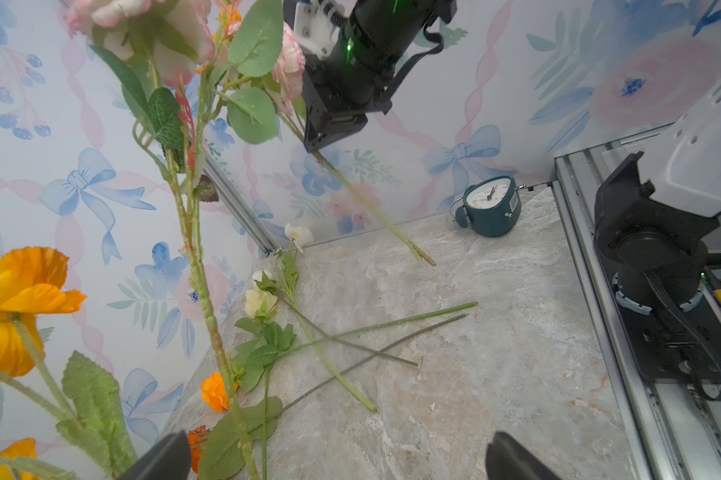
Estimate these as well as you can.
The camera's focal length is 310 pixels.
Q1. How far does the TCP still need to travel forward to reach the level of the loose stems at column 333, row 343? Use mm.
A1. 363

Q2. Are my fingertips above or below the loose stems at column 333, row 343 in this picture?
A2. below

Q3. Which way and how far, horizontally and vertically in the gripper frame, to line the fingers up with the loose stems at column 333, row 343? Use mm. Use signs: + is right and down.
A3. -8, 260

